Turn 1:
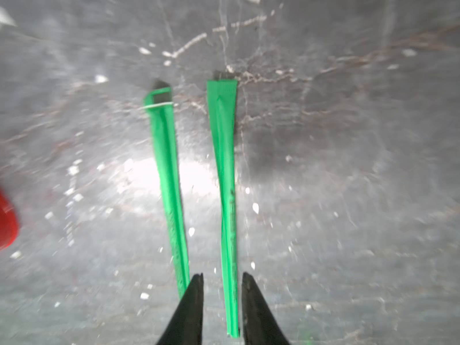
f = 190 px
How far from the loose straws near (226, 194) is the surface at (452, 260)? 187 mm
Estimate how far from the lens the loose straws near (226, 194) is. 125 mm
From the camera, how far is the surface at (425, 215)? 135 mm
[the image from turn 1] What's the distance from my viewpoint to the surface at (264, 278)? 169 mm
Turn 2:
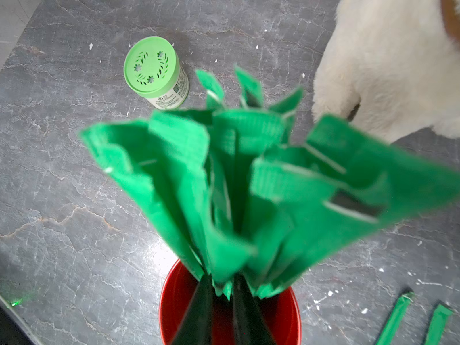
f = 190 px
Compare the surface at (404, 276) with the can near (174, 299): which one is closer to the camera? The can near (174, 299)
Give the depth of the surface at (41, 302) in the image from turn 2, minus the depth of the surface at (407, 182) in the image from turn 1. 147 mm
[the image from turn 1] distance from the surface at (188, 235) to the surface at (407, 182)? 149 mm
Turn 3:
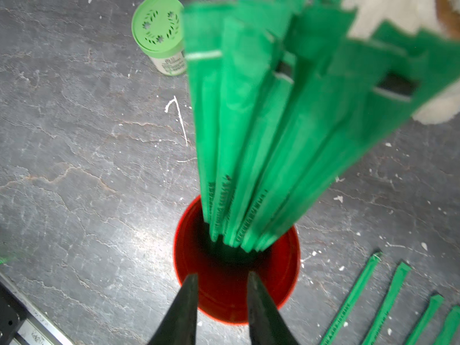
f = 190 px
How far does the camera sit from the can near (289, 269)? 148 mm
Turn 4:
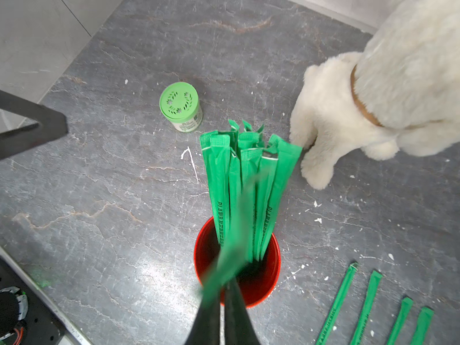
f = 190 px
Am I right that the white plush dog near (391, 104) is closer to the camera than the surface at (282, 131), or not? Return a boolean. True
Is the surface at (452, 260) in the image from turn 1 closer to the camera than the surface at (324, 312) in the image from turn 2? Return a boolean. True
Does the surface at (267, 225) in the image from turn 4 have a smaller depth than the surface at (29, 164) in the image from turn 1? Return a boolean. False
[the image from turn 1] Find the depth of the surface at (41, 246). 154 mm
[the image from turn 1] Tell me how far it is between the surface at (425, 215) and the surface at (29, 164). 261 mm
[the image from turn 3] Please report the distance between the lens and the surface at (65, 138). 273 mm
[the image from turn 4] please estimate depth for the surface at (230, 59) 393 mm
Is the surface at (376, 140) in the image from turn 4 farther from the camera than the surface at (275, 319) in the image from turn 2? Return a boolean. True
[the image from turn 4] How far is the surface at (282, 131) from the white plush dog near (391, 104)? 179 mm
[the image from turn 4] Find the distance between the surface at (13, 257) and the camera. 339 mm
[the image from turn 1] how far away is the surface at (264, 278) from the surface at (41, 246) 187 mm
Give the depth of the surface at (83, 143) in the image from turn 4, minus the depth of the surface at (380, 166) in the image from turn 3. 127 mm
